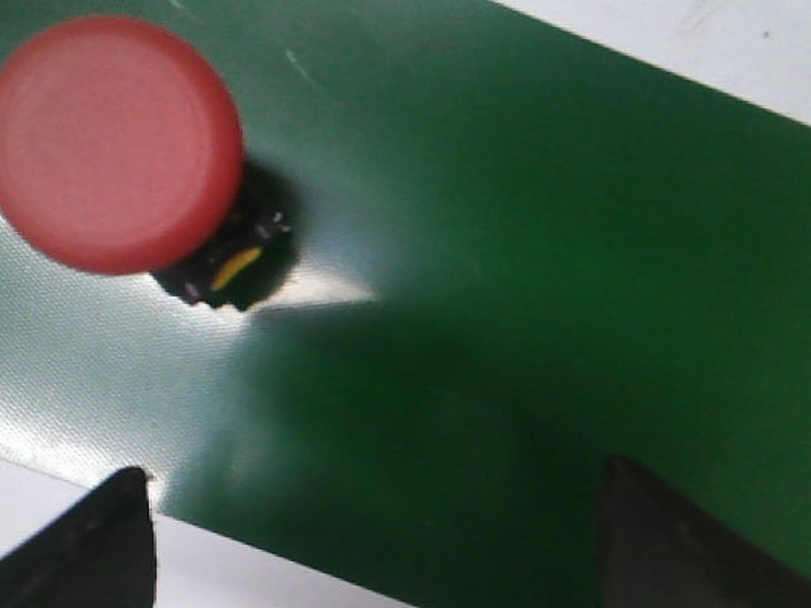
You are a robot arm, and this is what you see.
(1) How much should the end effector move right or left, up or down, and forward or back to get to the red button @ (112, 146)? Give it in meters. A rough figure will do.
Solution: 0.04 m to the left / 0.06 m up / 0.00 m forward.
